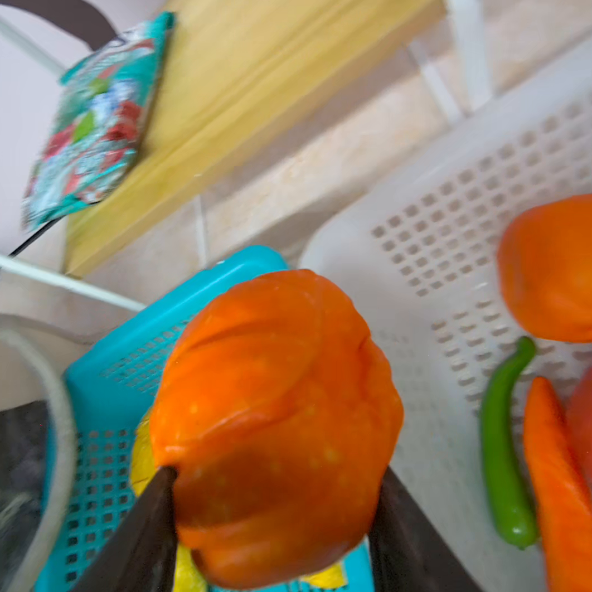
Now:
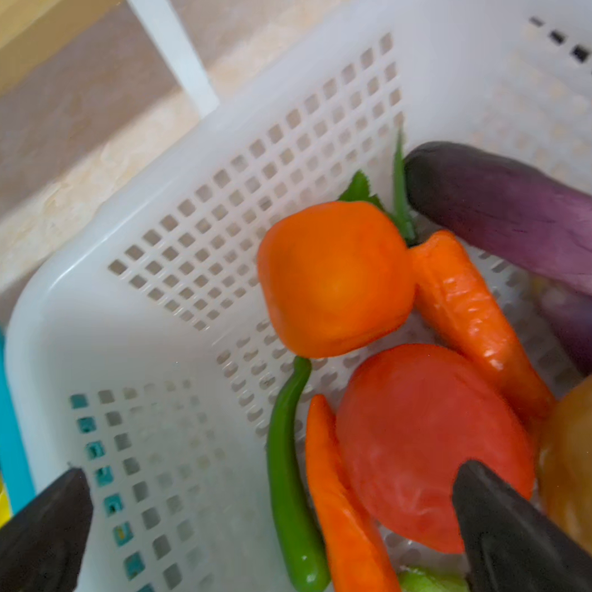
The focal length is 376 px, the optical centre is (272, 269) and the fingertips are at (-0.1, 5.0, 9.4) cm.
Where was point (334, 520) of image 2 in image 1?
[554, 489]
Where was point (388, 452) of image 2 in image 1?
out of view
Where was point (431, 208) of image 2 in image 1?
out of view
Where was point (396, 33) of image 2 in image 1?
out of view
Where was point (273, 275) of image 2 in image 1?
[524, 256]
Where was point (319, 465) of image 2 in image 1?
[539, 438]
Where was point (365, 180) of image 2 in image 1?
out of view
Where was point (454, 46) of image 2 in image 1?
out of view
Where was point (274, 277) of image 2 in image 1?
[526, 259]
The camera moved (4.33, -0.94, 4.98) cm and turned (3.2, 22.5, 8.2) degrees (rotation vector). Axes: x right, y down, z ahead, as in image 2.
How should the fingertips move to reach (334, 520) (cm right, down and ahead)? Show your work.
Match in image 1: (554, 489)
Lens distortion: small
With the camera's turn undone = (554, 489) rotated by (-3.2, -22.5, -8.2) degrees = (396, 446)
Parallax in y = 446 - 520 = -74 px
Pixels from centre = 446 - 269 = 177 px
Depth = (focal length * move down - pixels from centre * move ahead) / parallax = (376 * (-0.94) - 177 * 4.98) / (-74) = (-353.44 - 881.46) / (-74) = -1234.9 / (-74) = 16.7 cm
Right of the camera ~ 2.8 cm
Down from the camera ~ 10.5 cm
Offset = (right, down, depth) - fingertips = (2.8, 10.5, 16.7) - (-0.1, 5.0, 9.4) = (2.9, 5.5, 7.3) cm
Between the fingers? no
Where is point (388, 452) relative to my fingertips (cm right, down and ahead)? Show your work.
Match in image 1: out of view, so can't triangulate
Depth by eye ~ 13.6 cm
Right of the camera ~ 4.2 cm
Down from the camera ~ 6.2 cm
Offset = (right, down, depth) - fingertips = (4.2, 6.2, 13.6) - (-0.1, 5.0, 9.4) = (4.3, 1.2, 4.2) cm
Between the fingers? no
